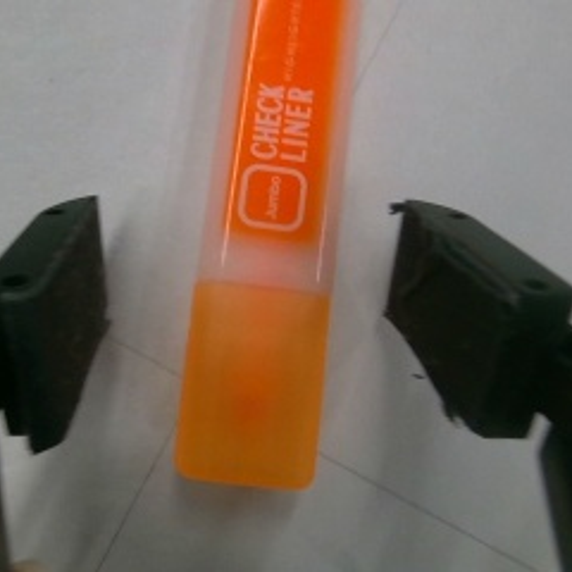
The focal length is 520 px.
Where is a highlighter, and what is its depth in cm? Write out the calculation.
Position in the image: (251, 401)
Edge pixels: (206, 232), (334, 247)
Size in pixels = sqrt((334 - 206)^2 + (247 - 232)^2) = 129 px
Real size: about 2.4 cm
Distance = focal length * real size / size in pixels = 520 * 2.4 / 129 = 9.7 cm
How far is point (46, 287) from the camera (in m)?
0.07
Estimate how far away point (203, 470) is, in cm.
9.4
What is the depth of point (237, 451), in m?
0.09
